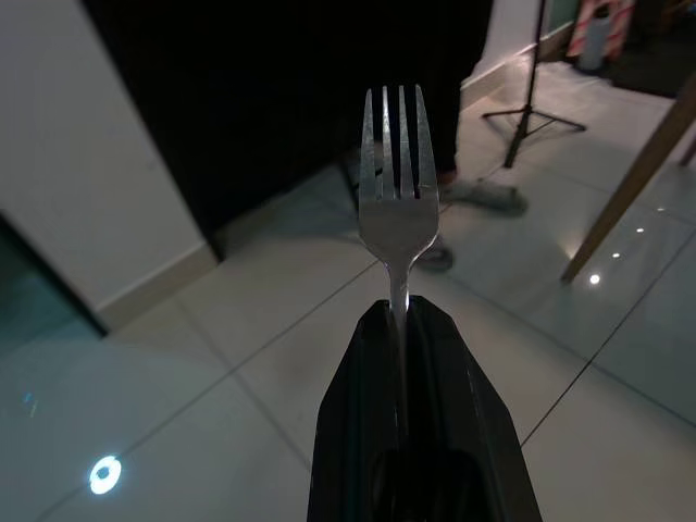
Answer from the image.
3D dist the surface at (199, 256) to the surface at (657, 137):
41 inches
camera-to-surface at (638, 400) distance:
33 inches
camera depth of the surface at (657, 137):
31 inches
